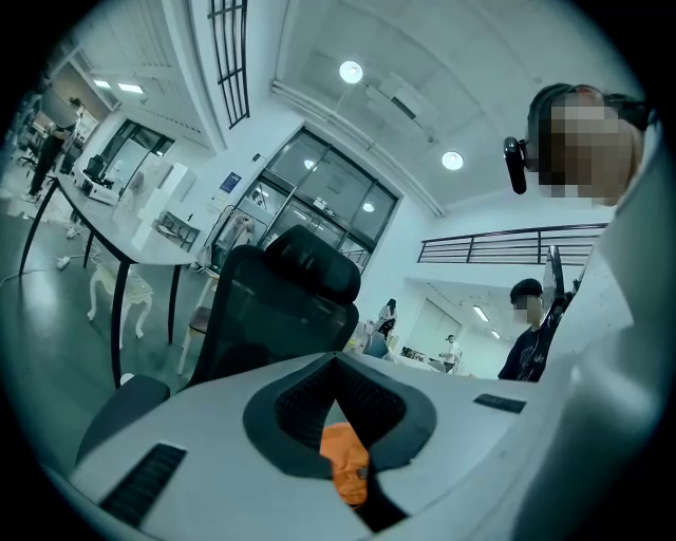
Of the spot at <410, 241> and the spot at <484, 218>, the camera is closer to the spot at <484, 218>.
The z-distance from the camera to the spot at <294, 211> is 12.2 feet.
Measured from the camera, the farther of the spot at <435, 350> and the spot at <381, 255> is the spot at <435, 350>.
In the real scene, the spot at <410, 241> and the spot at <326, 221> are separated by 8.7 feet, point to point.
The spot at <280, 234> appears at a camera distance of 12.0 feet.
